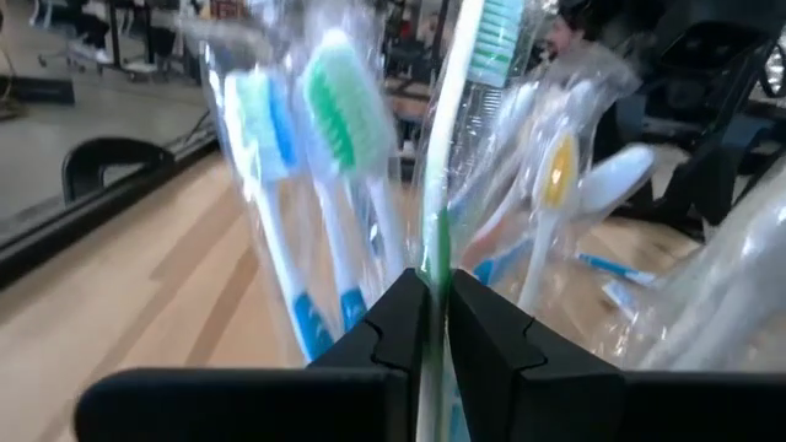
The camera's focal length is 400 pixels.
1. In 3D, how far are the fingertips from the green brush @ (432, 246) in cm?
about 1.6 cm
